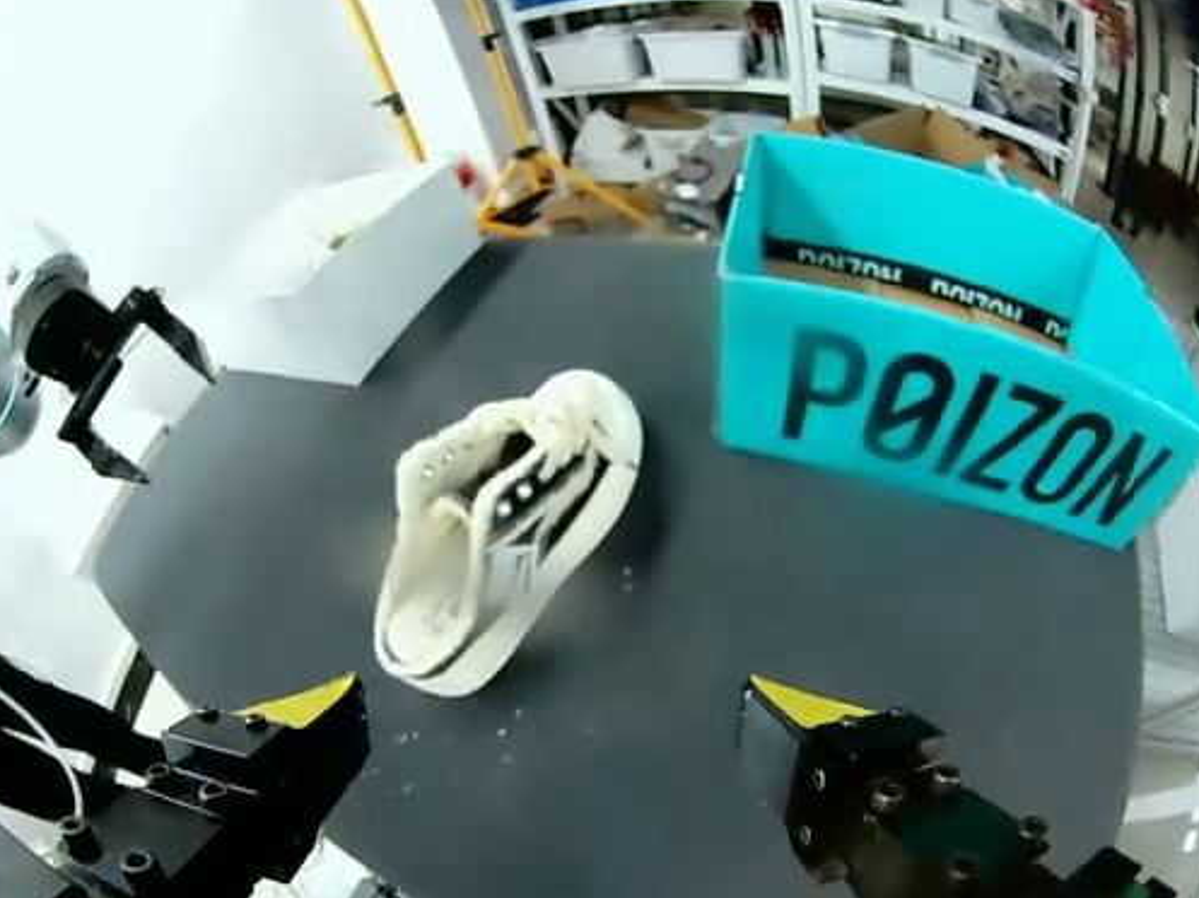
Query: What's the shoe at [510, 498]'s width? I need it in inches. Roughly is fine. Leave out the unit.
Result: 5
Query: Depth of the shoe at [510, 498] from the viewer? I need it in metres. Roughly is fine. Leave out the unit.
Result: 0.29
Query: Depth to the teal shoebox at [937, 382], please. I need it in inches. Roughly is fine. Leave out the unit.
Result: 9
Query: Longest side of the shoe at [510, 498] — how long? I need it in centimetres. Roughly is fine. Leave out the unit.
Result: 24
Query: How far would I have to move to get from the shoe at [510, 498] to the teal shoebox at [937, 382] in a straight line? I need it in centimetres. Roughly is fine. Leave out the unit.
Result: 27
